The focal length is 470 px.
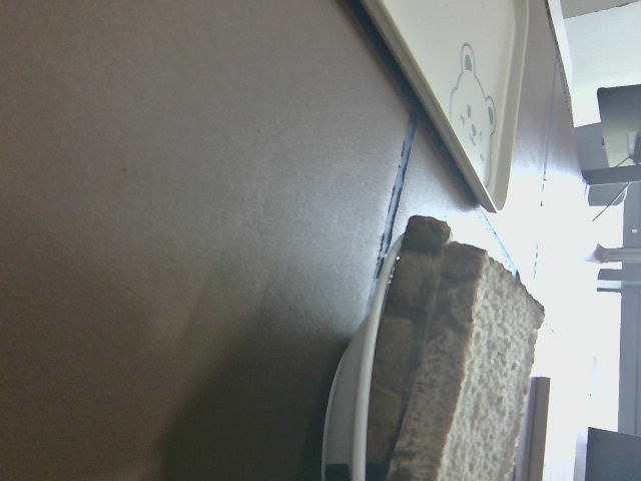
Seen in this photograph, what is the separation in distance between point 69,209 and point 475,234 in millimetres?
332

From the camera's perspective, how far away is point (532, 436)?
577 mm

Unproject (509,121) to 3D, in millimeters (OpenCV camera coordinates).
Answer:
(182, -117, 450)

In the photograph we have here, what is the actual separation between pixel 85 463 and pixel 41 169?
0.251 feet

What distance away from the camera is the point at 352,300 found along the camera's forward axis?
0.230m

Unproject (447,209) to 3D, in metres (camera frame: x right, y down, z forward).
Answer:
(0.091, -0.024, 0.335)

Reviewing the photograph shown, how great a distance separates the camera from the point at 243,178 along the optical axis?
0.553 ft

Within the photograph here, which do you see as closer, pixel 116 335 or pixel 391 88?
pixel 116 335

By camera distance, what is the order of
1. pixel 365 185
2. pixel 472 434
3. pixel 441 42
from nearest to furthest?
pixel 472 434, pixel 365 185, pixel 441 42

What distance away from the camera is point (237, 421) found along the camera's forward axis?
0.546ft

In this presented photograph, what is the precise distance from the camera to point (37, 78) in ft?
0.368

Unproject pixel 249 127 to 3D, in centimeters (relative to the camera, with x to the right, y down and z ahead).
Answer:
(-2.6, -4.2, 17.1)

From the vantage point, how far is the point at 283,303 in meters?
0.187

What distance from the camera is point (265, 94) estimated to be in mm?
178

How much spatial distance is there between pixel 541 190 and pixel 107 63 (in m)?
0.594

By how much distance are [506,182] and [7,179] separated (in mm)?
398

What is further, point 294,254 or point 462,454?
point 294,254

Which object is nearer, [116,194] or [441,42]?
[116,194]

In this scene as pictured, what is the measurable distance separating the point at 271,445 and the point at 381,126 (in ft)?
0.550

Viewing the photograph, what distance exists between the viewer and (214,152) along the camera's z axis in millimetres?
158

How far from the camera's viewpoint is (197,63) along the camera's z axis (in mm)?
151

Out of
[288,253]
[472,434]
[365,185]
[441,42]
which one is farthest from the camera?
[441,42]
